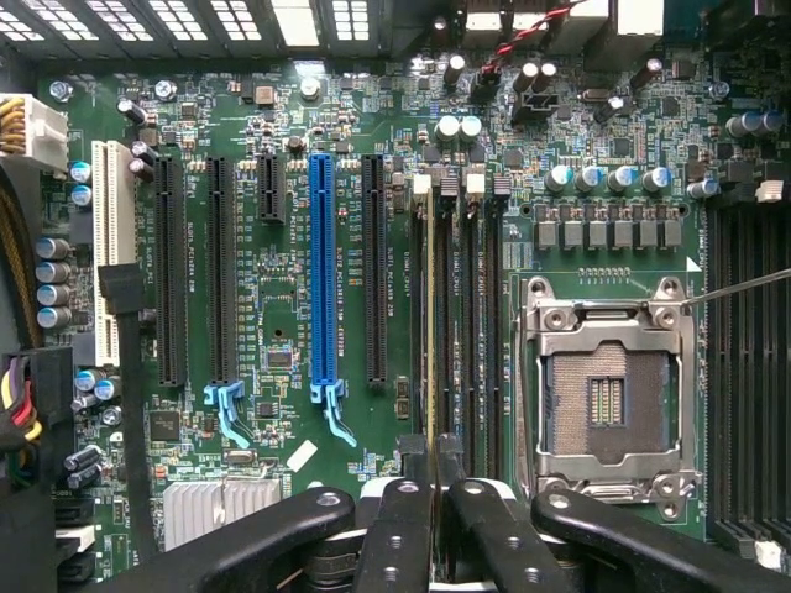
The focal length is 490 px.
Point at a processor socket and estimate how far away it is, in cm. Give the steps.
Location: (611, 388)
Edges: (526, 402), (693, 395)
Apparent size = sqrt((693 - 526)^2 + (402 - 395)^2) = 167 px
Real size ≈ 7.2 cm
Distance from the camera = focal length * real size / apparent size = 490 * 7.2 / 167 = 21.1 cm
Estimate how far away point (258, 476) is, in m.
0.199
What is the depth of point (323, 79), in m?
0.199
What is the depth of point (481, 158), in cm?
20.1
